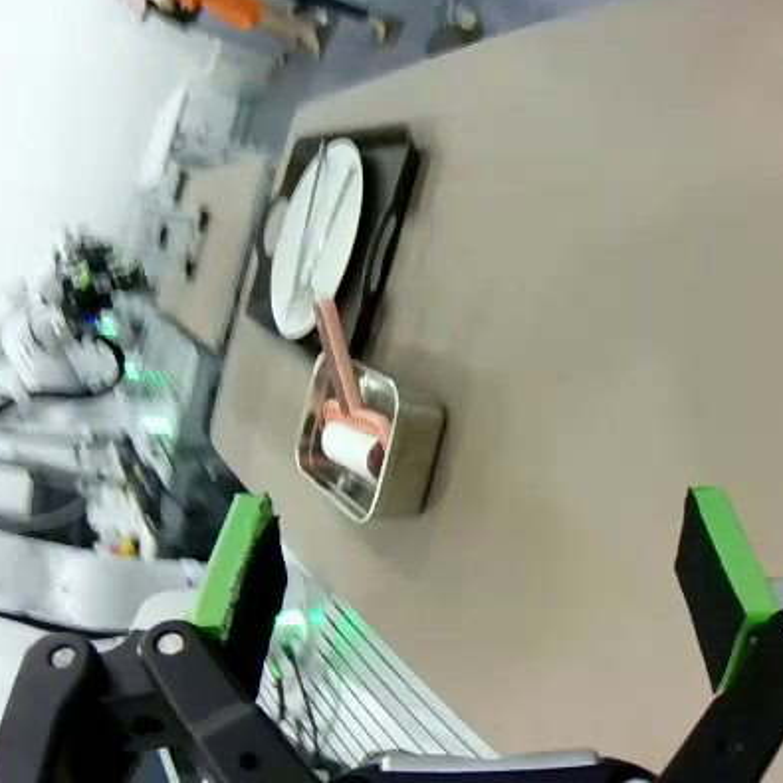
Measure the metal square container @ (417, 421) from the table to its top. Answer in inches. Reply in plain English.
Its top is 2.2 inches up.
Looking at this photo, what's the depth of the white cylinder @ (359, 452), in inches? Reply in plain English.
24.8 inches or so.
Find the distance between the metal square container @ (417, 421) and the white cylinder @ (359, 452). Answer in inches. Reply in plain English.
~3.3 inches
